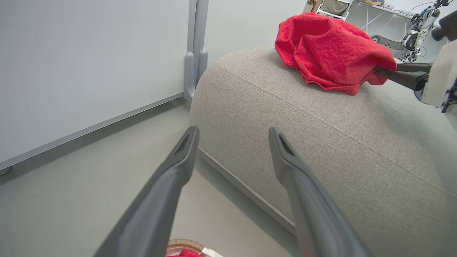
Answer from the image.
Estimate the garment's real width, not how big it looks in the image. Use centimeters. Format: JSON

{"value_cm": 17.5}

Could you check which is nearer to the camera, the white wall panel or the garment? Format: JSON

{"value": "garment"}

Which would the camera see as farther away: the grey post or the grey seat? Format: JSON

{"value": "grey post"}

